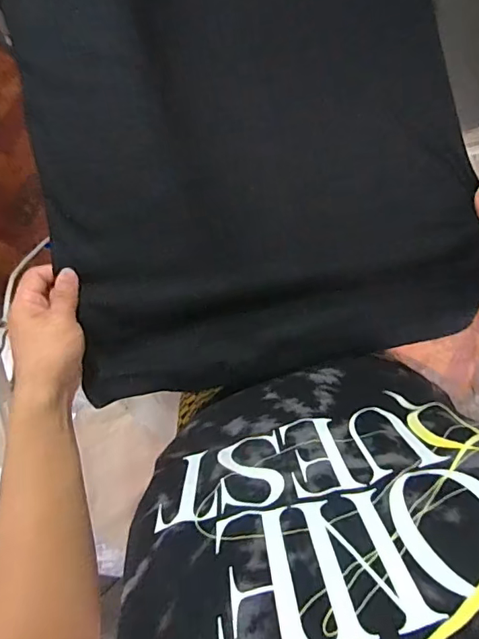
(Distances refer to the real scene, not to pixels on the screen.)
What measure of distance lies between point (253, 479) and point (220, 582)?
0.270 ft

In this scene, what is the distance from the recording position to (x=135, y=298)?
1.626ft

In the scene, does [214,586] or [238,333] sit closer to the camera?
[214,586]

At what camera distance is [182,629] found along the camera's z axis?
0.224 metres

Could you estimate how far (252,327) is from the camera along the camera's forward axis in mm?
505

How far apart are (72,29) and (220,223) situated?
0.226 m

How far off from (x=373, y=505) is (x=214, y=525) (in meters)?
0.090

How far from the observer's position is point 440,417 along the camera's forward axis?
13.47 inches

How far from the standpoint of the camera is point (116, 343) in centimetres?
49.2

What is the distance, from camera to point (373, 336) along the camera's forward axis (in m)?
0.493

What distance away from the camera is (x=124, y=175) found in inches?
18.53

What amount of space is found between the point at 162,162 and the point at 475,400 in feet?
4.449

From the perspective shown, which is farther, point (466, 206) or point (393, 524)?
point (466, 206)

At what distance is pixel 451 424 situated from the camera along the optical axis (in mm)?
328

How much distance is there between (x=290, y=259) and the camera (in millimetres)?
493

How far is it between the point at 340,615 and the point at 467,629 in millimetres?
51

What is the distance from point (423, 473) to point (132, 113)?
1.327 feet

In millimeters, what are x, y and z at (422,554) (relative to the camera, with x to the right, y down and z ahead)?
(88, 110, 226)

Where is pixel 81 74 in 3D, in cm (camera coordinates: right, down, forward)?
(-14.8, -23.3, 44.0)

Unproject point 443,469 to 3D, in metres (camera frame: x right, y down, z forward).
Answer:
(0.120, 0.086, 0.275)
